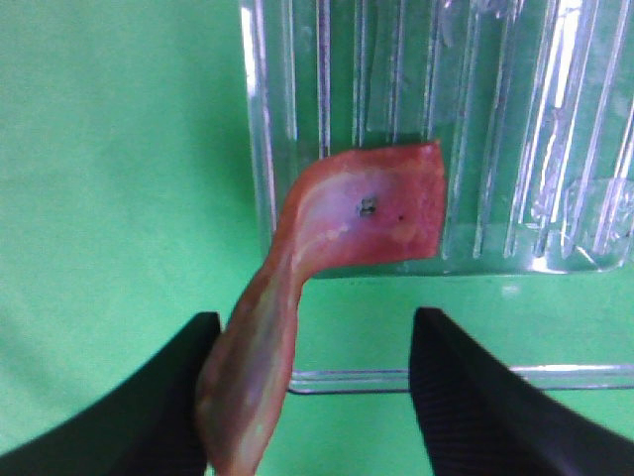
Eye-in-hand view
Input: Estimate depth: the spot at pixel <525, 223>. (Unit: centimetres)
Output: About 17.3 centimeters
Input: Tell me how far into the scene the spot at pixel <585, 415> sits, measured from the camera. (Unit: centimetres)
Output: About 21.6 centimeters
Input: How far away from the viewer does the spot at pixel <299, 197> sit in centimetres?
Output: About 13.9 centimeters
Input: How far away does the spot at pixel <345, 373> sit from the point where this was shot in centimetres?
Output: About 20.3 centimeters
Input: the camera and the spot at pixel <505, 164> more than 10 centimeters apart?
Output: Yep
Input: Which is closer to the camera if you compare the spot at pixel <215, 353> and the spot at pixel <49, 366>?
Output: The spot at pixel <215, 353>
